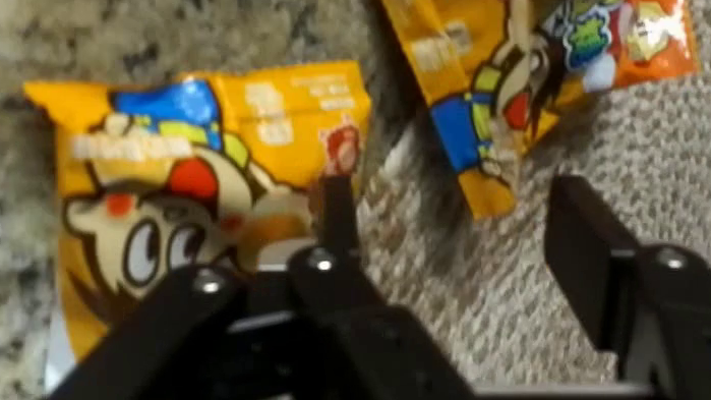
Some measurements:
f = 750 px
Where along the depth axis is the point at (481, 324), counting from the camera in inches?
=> 11.2 inches, roughly.
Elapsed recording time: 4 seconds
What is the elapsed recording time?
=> The elapsed recording time is 4 seconds.
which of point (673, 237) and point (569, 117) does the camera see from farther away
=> Point (673, 237), by depth.
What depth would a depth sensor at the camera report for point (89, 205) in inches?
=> Approximately 5.4 inches.
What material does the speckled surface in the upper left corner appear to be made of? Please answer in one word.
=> Granite
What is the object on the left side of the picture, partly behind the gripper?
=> An orange packet with a cartoon character
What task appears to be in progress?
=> Picking up a small packet
